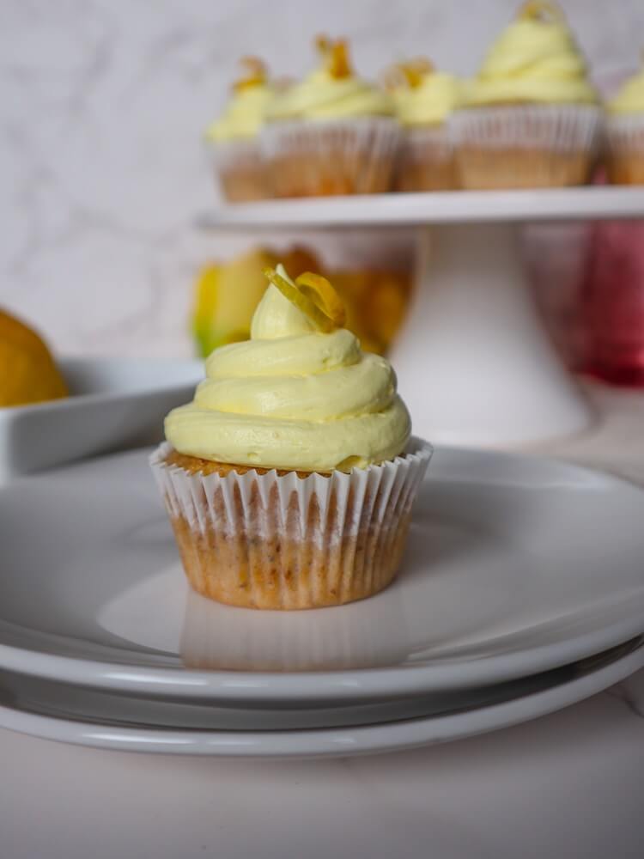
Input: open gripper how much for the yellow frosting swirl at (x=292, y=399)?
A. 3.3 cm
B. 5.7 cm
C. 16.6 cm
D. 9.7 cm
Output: B.
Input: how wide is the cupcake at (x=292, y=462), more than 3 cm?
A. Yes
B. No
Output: A.
